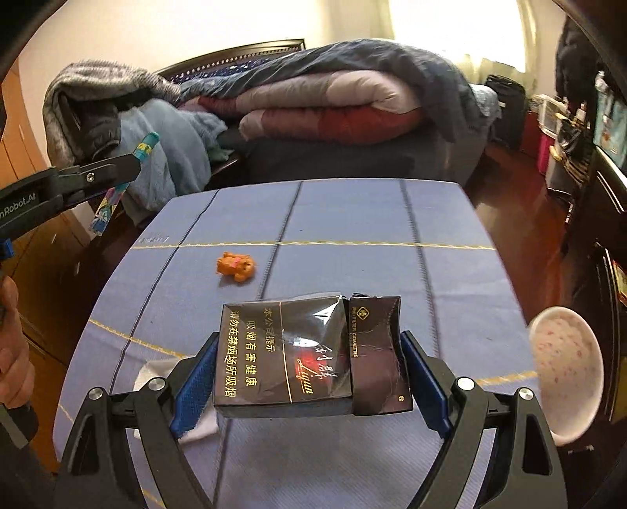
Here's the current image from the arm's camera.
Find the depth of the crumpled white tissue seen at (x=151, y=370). The depth is 16.0 cm.
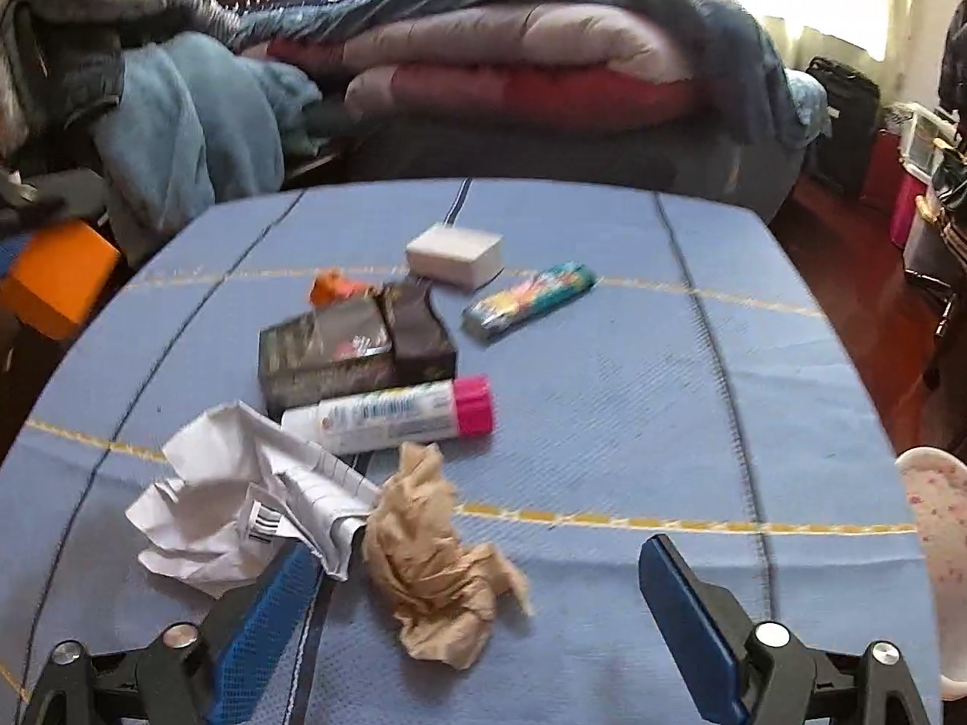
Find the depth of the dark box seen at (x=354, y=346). The depth is 19.2 cm.
